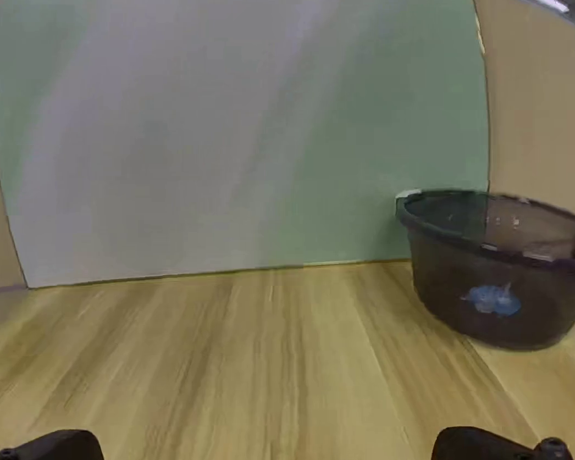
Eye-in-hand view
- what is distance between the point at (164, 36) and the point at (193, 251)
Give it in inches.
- approximately 17.8 in
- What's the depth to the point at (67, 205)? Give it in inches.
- approximately 23.4 in
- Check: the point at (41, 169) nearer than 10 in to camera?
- no
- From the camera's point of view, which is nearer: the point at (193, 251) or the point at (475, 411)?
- the point at (475, 411)
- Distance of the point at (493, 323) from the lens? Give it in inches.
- approximately 13.2 in
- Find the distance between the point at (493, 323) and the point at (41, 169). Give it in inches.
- approximately 35.6 in
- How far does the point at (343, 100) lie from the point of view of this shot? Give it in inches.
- approximately 22.0 in
